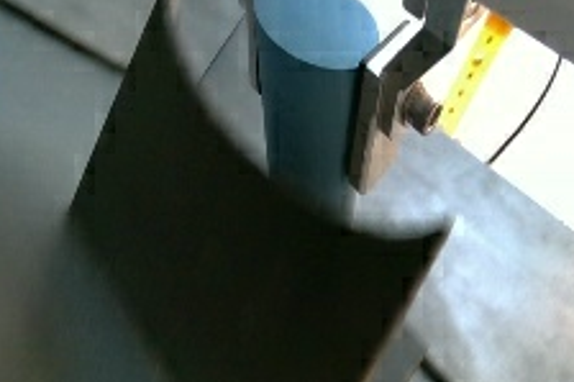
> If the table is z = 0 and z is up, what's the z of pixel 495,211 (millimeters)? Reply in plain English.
Its height is 113 millimetres.
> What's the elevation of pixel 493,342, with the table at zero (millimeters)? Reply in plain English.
Its height is 41 millimetres.
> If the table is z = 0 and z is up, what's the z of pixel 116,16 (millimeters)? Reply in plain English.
Its height is 34 millimetres.
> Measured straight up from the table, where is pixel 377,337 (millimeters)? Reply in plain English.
It's 48 millimetres up.
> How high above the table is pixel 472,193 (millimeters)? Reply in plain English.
It's 113 millimetres up.
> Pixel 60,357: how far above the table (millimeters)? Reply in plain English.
Its height is 0 millimetres.
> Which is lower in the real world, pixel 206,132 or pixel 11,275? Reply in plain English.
It's pixel 11,275.
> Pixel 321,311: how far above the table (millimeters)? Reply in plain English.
Its height is 43 millimetres.
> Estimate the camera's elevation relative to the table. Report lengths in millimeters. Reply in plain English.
The camera is at 72 millimetres.
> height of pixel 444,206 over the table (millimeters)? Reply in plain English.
Its height is 89 millimetres.
